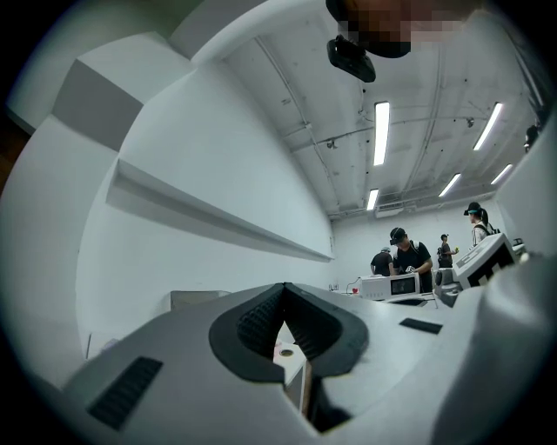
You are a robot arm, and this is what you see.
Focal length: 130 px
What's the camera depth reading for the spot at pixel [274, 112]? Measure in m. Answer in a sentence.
The spot at pixel [274, 112] appears at a camera distance of 1.51 m.
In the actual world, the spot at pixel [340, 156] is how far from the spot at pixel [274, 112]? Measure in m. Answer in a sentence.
The real-world distance between the spot at pixel [340, 156] and the spot at pixel [274, 112] is approximately 1.60 m.
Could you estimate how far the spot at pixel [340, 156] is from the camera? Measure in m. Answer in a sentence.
From the viewpoint of this photo, the spot at pixel [340, 156] is 2.40 m away.
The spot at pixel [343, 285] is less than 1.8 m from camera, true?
No
